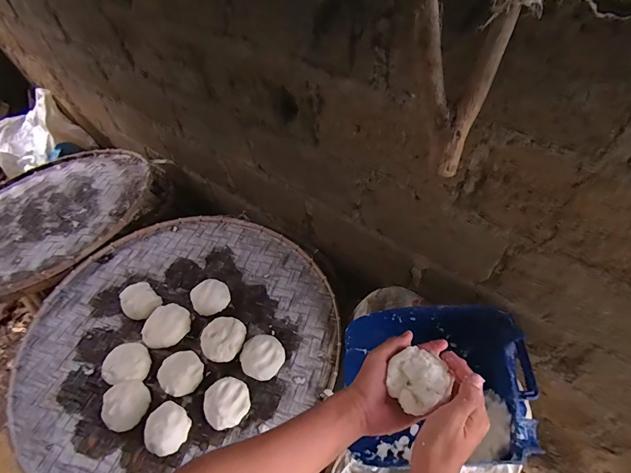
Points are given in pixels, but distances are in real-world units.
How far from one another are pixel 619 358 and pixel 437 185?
1.444ft

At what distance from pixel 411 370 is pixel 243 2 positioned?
2.098 ft

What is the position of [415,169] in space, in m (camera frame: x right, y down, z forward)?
(0.178, -0.119, 0.648)

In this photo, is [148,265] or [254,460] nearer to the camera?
[254,460]

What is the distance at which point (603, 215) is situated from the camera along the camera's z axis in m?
0.49

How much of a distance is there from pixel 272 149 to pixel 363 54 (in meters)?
0.39

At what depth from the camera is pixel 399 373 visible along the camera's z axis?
470mm

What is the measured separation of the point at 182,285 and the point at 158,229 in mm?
199

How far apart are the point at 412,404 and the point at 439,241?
14.19 inches

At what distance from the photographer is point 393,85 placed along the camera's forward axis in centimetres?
55.2

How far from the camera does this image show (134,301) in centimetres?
87.1

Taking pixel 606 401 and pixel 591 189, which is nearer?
pixel 591 189

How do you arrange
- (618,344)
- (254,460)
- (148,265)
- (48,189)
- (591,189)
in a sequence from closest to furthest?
(254,460), (591,189), (618,344), (148,265), (48,189)

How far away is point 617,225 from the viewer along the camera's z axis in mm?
488

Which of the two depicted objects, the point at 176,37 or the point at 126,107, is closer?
the point at 176,37

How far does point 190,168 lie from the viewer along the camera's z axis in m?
1.26

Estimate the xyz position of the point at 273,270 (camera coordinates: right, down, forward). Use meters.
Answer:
(-0.113, 0.091, 0.974)

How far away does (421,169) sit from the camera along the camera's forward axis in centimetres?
64.1

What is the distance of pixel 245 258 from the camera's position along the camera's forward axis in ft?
3.27

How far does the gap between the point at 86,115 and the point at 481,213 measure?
154.4 cm

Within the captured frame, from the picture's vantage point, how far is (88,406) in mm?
749

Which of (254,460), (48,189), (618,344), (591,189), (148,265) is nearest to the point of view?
(254,460)

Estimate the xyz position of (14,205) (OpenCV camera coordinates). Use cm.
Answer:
(-93.0, -9.5, 112.9)
